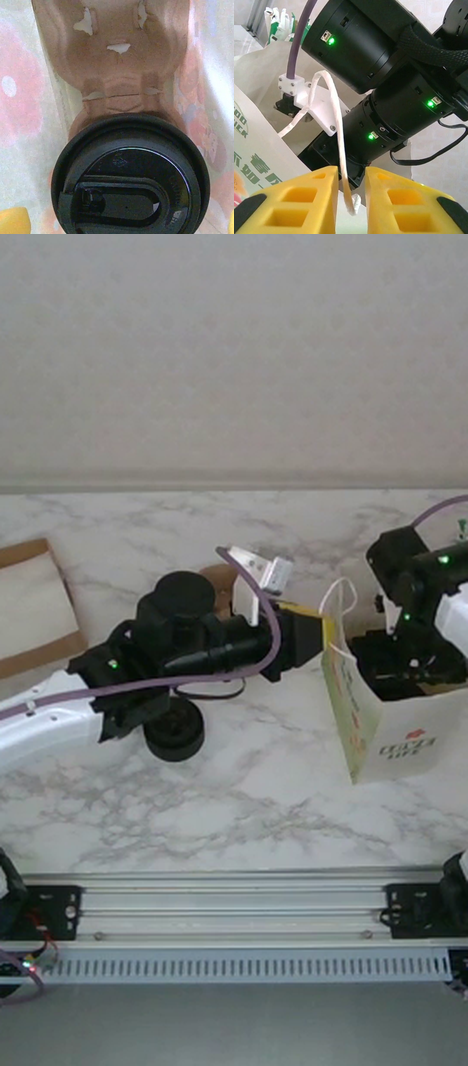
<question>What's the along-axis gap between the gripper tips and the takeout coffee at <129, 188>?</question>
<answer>It's 0.021 meters.</answer>
